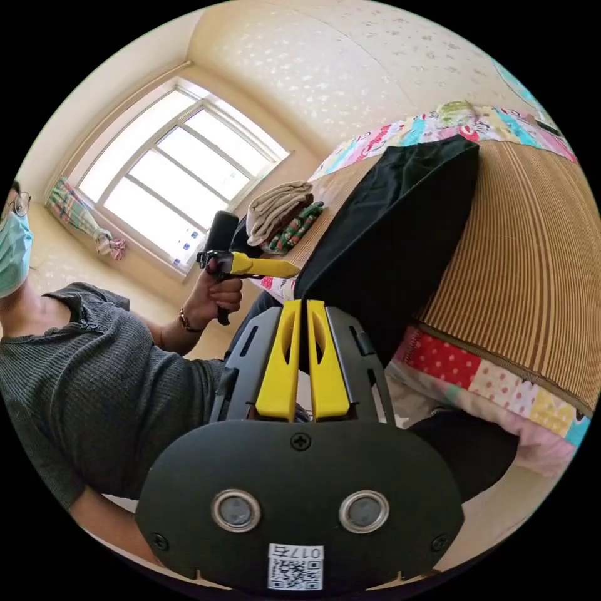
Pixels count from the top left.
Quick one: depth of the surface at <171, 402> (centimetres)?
18.6 cm
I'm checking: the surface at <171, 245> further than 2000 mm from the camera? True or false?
false
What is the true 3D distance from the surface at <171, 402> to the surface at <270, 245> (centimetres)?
62.3 cm
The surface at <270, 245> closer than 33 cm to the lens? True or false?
false
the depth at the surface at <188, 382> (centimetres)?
23.5 cm
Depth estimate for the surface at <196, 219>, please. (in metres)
1.374 m
